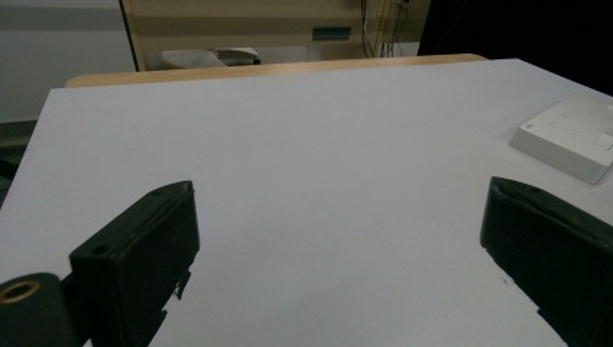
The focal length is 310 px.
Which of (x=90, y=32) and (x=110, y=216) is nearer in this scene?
(x=110, y=216)

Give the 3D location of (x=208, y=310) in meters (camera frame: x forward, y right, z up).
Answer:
(0.176, -0.055, -0.077)

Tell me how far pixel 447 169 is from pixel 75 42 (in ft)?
4.405

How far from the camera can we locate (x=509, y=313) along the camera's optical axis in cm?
19.1

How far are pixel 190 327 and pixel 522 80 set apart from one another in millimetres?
627

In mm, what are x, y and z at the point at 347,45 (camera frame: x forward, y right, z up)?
(1686, 220, 691)

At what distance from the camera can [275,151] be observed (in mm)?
305

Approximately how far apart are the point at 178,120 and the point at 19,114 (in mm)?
1248

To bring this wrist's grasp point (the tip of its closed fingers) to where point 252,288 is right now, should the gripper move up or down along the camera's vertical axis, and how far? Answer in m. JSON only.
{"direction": "down", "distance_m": 0.062}

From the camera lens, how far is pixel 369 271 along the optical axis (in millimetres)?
206

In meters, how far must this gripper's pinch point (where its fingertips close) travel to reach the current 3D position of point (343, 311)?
0.101

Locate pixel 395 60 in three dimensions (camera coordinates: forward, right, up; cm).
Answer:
(61.0, 17.3, 22.2)

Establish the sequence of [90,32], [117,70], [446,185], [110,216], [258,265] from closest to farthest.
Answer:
[258,265]
[110,216]
[446,185]
[90,32]
[117,70]

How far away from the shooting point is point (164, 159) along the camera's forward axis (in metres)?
0.278

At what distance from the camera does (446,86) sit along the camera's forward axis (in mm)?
487

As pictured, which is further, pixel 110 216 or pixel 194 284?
pixel 110 216

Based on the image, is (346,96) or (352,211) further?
(346,96)

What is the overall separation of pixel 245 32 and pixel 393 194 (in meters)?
1.359

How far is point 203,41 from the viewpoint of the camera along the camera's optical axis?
4.439 feet

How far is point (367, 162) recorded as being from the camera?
30.4 cm

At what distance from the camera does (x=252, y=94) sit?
1.301 ft

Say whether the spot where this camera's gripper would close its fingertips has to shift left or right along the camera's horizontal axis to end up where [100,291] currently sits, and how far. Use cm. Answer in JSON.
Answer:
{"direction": "left", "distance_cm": 4.8}

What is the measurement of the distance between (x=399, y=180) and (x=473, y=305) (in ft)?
0.401

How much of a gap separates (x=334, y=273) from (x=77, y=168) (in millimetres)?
227

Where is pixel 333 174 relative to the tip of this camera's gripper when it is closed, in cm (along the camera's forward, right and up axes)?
(17.1, 1.4, 0.7)

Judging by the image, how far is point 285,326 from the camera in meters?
0.173

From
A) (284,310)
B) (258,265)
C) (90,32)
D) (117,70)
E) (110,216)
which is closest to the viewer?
(284,310)
